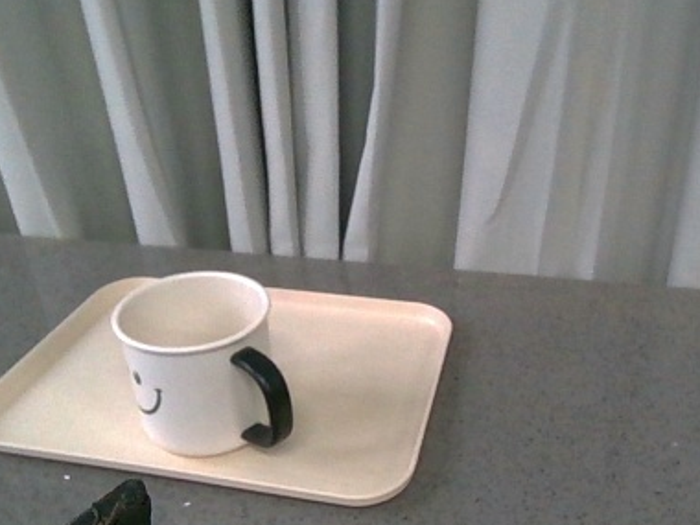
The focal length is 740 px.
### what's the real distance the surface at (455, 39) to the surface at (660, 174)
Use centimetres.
roughly 20.5 centimetres

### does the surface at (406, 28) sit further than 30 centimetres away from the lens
yes

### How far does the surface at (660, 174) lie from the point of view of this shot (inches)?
roughly 24.1 inches

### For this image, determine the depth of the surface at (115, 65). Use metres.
roughly 0.670 metres

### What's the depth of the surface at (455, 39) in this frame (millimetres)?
roughly 593 millimetres

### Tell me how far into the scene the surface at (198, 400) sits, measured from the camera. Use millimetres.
roughly 433 millimetres

